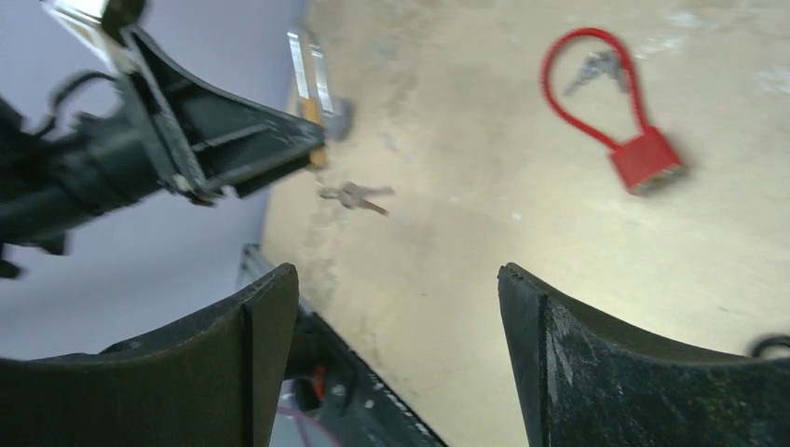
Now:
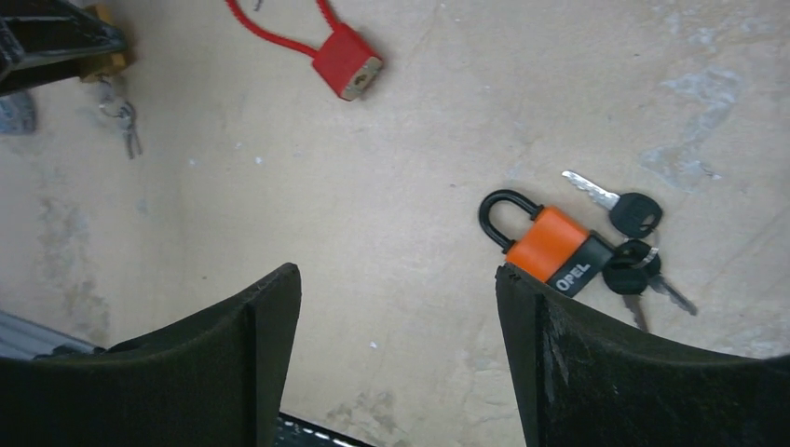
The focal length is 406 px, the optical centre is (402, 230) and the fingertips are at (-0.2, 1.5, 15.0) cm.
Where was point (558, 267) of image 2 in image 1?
out of view
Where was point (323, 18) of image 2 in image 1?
[634, 118]
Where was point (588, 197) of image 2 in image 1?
out of view
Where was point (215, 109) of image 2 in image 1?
[494, 163]
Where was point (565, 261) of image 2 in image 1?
out of view
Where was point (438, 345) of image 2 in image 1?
out of view
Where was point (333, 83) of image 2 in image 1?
[626, 177]
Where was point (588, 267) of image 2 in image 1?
out of view
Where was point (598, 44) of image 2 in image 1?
out of view
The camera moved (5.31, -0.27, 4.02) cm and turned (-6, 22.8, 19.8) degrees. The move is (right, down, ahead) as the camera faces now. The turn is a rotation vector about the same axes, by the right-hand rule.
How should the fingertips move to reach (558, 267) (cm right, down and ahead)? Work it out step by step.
Same point in image 1: out of view, so can't triangulate
Estimated depth ≈ 21.7 cm
Right of the camera = (x - centre x) * depth / focal length = (558 - 402) * 21.7 / 406 = 8.3 cm
Down from the camera = (y - centre y) * depth / focal length = (267 - 230) * 21.7 / 406 = 2.0 cm
From the fingertips = (right, down, depth) - fingertips = (8.3, 2.0, 21.7) - (-0.2, 1.5, 15.0) = (8.5, 0.5, 6.7) cm
Between the fingers? no
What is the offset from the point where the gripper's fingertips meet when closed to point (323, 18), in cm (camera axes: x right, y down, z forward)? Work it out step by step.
Same point in image 1: (634, 118)
Lens distortion: small
With the camera's turn undone = (634, 118) rotated by (6, -22.8, -19.8) degrees = (407, 45)
Disparity in x = 407 - 323 = 84 px
Pixels from centre = 407 - 402 = 5 px
Depth = (focal length * move right - pixels from centre * move ahead) / disparity = (406 * 5.31 - 5 * 4.02) / 84 = (2155.86 - 20.1) / 84 = 2135.76 / 84 = 25.4 cm
Right of the camera ≈ -5.0 cm
Down from the camera ≈ -13.4 cm
From the fingertips = (right, down, depth) - fingertips = (-5.0, -13.4, 25.4) - (-0.2, 1.5, 15.0) = (-4.8, -14.9, 10.4) cm
Between the fingers? no
